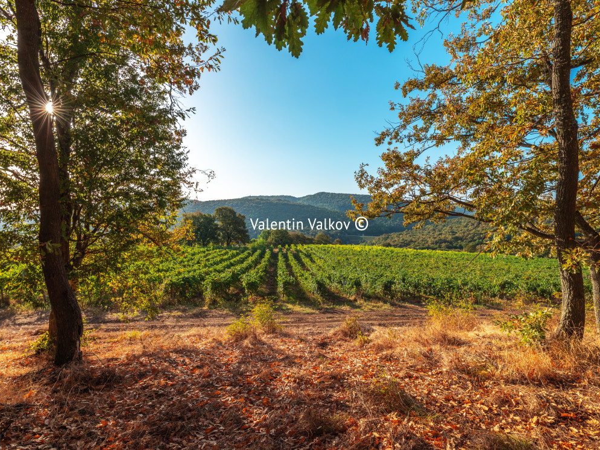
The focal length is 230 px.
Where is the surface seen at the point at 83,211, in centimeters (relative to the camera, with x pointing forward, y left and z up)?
(605, 545, 33)

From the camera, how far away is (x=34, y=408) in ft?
11.9

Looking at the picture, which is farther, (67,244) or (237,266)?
(237,266)

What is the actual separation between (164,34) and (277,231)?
231 feet

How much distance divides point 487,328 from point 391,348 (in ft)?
11.7

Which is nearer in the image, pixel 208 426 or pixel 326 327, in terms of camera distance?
pixel 208 426

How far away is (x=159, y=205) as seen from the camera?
20.6 ft

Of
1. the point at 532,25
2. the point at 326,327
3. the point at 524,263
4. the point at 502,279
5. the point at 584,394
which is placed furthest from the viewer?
the point at 524,263

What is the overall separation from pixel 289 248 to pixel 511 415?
5437cm

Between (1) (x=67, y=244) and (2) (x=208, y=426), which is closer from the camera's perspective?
(2) (x=208, y=426)

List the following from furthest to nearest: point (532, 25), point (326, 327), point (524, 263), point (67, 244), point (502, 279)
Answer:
point (524, 263) → point (502, 279) → point (326, 327) → point (67, 244) → point (532, 25)

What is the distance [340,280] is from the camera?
17623 millimetres

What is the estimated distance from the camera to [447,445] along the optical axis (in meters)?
2.66

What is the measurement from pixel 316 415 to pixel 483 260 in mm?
40474

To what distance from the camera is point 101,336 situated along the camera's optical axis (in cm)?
954

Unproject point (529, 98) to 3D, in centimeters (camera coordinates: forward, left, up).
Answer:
(469, -495, 271)

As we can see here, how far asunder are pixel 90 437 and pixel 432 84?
32.9 ft

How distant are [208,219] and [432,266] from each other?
47.2 meters

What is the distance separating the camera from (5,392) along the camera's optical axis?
3910 millimetres

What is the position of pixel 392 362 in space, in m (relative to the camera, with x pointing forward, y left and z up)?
(5.23, -2.19, -3.22)

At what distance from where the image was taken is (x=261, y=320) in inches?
357

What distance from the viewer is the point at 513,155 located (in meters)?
5.04

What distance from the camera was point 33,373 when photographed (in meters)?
4.84
